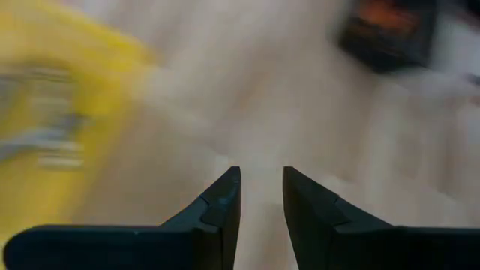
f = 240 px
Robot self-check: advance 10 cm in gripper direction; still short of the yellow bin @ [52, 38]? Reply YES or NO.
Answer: NO
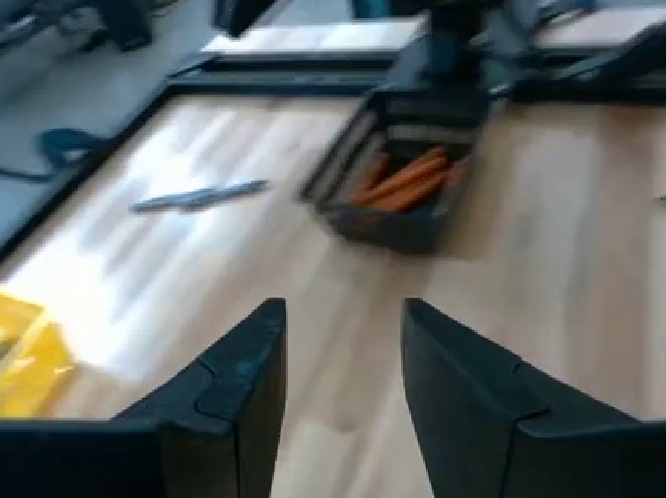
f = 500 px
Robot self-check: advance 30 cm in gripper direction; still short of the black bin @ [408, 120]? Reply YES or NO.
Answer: YES
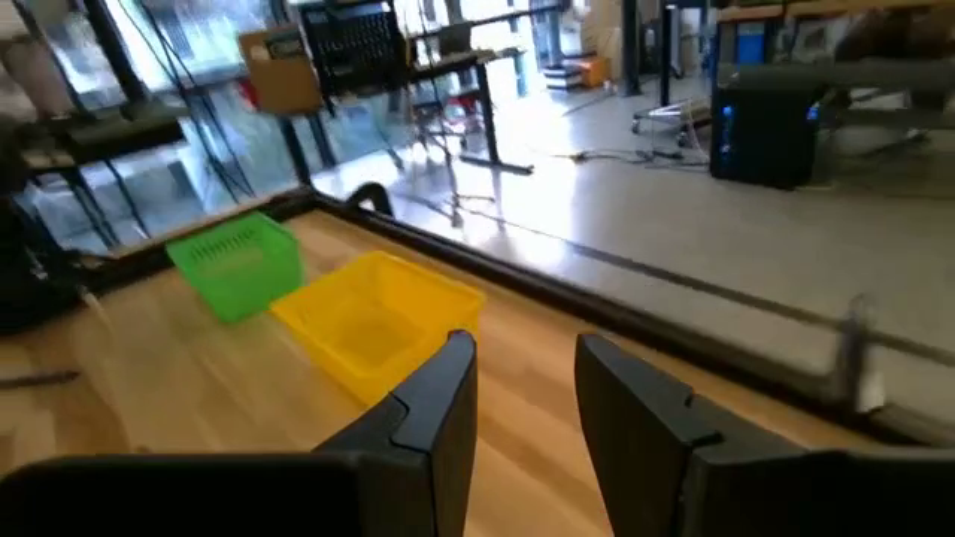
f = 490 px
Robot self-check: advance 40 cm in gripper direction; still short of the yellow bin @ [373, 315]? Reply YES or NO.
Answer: NO
